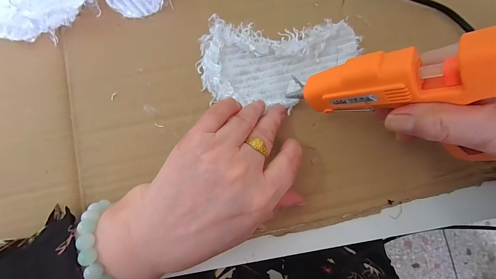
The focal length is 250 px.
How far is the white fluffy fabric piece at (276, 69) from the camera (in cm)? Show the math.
Edge pixels: (199, 46), (360, 53)
Actual span: about 14.4 cm
Span in pixels = sqrt((360 - 199)^2 + (53 - 46)^2) = 161 px
Depth = focal length * actual span / span in pixels = 250 * 14.4 / 161 = 22.4 cm
